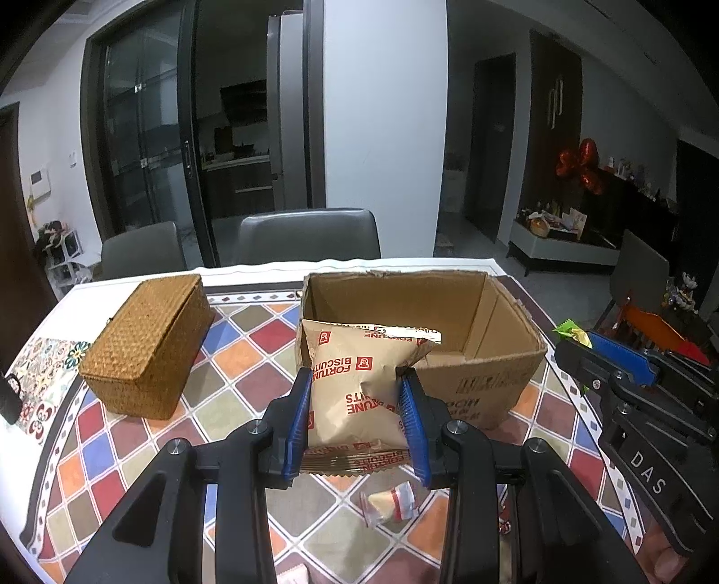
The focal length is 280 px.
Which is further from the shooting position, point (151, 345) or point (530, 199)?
point (530, 199)

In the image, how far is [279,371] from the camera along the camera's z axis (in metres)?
0.391

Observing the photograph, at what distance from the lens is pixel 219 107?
2446 millimetres

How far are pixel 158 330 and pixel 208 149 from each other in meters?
3.708

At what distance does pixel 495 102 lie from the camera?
82.34 inches

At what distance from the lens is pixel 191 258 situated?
155.5cm

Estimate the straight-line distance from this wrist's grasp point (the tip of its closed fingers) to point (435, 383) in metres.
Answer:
0.113

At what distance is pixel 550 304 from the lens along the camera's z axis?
5.772 feet

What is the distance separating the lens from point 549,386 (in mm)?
348

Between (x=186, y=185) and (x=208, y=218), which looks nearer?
(x=186, y=185)

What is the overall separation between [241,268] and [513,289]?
0.663m

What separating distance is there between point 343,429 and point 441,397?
0.169 metres

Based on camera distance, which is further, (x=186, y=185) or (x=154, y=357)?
(x=186, y=185)

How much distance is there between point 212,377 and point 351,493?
265 mm

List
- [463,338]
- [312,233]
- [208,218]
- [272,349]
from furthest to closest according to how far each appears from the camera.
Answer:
1. [208,218]
2. [312,233]
3. [272,349]
4. [463,338]

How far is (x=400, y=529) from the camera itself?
0.212 m

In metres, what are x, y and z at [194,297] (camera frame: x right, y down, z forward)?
(-0.274, -0.014, 0.414)

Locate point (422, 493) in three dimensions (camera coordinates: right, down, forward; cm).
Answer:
(7.3, 20.5, 24.5)

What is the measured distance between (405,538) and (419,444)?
0.235 metres

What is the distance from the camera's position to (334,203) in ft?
4.320

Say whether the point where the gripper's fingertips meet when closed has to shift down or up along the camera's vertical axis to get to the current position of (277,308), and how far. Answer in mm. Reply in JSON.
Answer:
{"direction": "up", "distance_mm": 29}

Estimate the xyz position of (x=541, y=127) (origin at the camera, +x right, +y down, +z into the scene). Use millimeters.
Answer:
(1590, -1525, 1603)

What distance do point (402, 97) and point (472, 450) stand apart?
139.6 centimetres

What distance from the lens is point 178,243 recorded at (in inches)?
28.41

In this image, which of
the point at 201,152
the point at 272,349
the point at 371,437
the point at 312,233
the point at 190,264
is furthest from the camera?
the point at 201,152

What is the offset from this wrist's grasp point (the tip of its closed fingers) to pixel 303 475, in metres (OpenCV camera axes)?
(-0.059, 0.156, 0.133)

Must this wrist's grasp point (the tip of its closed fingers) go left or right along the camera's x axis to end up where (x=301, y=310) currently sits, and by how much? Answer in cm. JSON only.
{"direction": "left", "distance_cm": 5.2}
